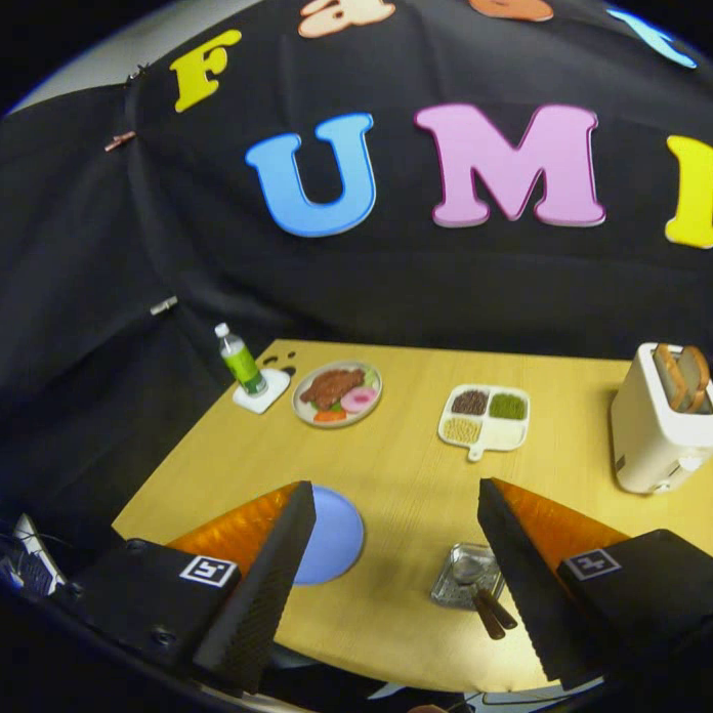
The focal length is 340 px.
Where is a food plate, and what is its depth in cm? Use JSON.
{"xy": [336, 417], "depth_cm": 66.0}
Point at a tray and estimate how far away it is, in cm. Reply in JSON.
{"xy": [500, 434], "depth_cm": 54.6}
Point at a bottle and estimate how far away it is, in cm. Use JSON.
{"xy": [237, 355], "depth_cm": 70.4}
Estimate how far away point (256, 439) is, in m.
0.65
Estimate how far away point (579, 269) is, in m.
0.62
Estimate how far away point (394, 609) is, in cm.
31.9
